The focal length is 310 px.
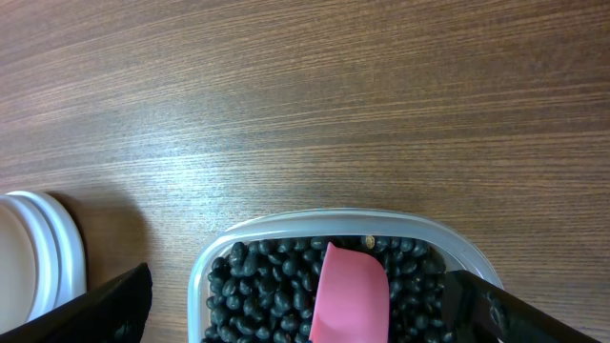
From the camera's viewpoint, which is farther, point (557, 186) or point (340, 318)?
point (557, 186)

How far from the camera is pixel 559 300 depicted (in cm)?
18.1

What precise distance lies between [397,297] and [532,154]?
0.12 m

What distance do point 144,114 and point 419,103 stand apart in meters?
0.25

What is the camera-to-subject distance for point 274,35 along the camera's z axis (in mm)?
254

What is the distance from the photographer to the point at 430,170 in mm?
209

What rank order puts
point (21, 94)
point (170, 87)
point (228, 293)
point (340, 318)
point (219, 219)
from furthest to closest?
point (21, 94) → point (170, 87) → point (219, 219) → point (228, 293) → point (340, 318)

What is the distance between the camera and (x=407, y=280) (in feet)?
0.60

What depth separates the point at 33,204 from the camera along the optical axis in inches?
11.51

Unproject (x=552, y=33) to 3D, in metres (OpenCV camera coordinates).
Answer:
(0.156, -0.085, 0.191)

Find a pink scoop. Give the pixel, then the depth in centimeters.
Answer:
(352, 292), 14.5 centimeters

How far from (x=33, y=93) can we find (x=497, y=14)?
0.46m

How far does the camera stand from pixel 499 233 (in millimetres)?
193

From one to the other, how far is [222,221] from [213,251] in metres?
0.09

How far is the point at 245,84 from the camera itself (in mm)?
260

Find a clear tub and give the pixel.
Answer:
(333,219)

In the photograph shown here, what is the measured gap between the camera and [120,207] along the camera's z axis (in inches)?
11.65

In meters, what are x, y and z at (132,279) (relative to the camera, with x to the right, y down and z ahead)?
(-0.046, 0.030, 0.084)

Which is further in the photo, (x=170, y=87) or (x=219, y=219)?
(x=170, y=87)
